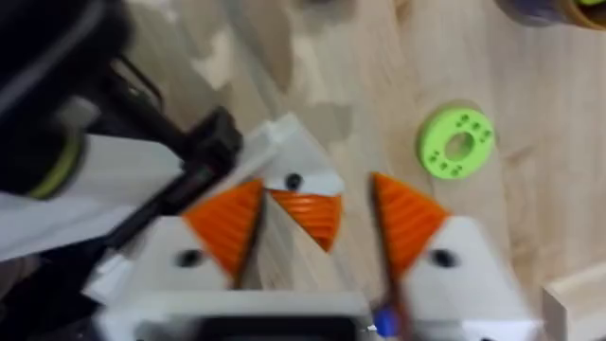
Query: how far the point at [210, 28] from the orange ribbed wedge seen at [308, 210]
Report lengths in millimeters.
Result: 212 mm.
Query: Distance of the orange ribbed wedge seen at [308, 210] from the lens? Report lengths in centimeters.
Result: 22.3 cm.
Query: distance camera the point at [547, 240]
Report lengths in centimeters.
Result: 51.7 cm.
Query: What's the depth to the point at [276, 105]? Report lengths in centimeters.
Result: 36.9 cm.
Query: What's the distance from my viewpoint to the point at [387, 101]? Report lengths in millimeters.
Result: 387 mm.
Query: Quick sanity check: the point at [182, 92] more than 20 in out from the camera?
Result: Nope.
